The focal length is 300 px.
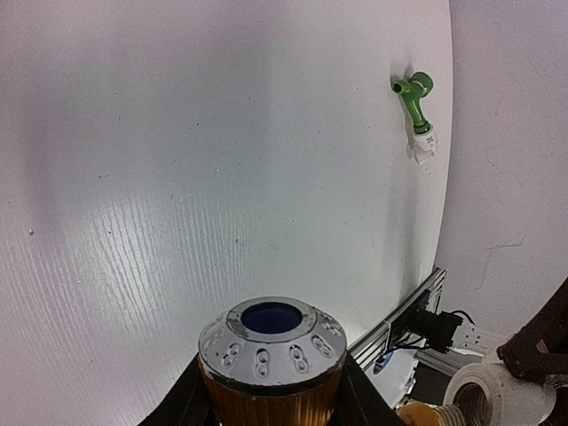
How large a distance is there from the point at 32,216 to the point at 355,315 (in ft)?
1.529

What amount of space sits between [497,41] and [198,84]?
69.5 centimetres

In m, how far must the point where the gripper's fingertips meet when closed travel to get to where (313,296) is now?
0.295

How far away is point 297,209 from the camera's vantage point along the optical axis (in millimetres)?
319

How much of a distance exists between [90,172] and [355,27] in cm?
33.1

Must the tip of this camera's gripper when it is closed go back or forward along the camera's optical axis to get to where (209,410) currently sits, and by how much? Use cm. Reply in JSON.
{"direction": "back", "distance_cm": 1.7}

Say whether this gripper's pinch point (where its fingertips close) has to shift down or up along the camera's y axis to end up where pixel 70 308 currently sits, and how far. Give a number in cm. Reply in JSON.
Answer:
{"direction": "down", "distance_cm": 2.3}

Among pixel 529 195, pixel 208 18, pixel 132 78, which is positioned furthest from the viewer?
pixel 529 195

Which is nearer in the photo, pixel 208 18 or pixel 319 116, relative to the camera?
pixel 208 18

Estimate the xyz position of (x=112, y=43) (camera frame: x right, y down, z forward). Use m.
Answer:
(-0.111, -0.111, 0.163)

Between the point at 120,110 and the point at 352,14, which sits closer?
the point at 120,110

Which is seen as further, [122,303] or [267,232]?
[267,232]

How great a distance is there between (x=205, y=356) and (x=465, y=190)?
763mm

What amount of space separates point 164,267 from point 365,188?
0.924 feet

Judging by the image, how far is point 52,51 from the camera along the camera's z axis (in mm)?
138

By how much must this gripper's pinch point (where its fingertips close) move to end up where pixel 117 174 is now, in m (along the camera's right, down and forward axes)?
(-0.111, -0.075, 0.097)

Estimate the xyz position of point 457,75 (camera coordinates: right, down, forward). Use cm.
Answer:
(43.3, -31.6, 58.6)

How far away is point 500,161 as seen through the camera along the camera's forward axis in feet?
1.855

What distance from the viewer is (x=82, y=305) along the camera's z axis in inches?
7.39

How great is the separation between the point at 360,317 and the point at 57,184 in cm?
48.4

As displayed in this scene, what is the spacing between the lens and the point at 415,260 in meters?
0.609

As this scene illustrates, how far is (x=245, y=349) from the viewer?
0.062 meters

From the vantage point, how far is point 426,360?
0.791 meters

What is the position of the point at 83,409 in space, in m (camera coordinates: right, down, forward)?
(-0.176, 0.184, 0.194)

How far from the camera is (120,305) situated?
0.209 meters

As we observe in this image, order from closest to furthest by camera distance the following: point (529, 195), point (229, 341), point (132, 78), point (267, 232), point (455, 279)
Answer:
point (229, 341), point (132, 78), point (267, 232), point (529, 195), point (455, 279)

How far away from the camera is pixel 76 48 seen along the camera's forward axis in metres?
0.148
